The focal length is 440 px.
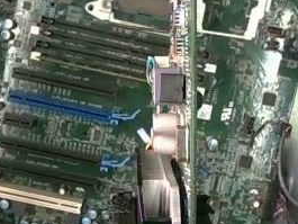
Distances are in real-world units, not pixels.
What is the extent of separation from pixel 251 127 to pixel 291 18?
100 mm

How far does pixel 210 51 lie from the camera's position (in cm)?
38.2

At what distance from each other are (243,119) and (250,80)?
35 mm

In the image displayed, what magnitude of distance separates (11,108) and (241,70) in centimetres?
20.2

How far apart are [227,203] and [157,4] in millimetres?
185

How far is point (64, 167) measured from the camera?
390 millimetres

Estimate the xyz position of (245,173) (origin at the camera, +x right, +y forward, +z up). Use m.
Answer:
(0.085, 0.399, -0.054)

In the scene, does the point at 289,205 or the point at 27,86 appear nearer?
the point at 27,86

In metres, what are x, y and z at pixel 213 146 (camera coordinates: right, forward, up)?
(0.056, 0.392, -0.030)

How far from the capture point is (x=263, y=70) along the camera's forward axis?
0.387 meters

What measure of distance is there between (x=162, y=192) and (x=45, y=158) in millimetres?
275

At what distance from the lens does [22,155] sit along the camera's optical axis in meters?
0.387

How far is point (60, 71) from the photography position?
37.7 cm

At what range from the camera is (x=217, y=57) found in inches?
14.97

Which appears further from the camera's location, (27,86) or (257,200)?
(257,200)

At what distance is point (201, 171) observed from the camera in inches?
15.60

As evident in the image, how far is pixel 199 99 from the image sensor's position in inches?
15.03

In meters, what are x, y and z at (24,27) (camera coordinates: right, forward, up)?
(-0.107, 0.372, 0.072)

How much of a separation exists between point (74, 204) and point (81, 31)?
0.485ft

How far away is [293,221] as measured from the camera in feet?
1.328
